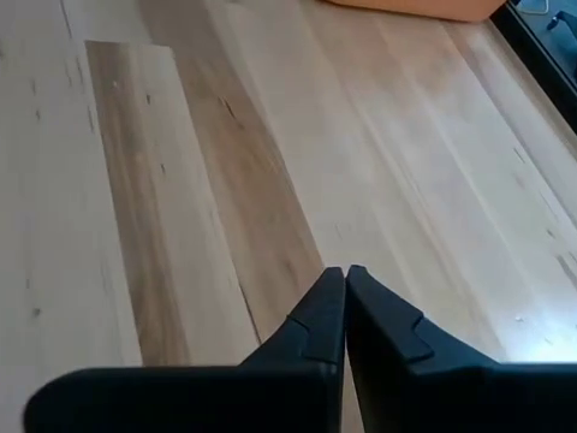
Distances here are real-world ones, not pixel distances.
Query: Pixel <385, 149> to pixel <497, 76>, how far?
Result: 19.4cm
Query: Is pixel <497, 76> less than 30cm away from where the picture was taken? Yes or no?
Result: No
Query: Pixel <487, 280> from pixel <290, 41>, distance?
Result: 20.4cm
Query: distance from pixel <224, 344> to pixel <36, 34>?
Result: 18.0cm
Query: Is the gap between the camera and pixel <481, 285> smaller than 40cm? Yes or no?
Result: Yes
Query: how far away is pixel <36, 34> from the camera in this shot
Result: 20.2cm
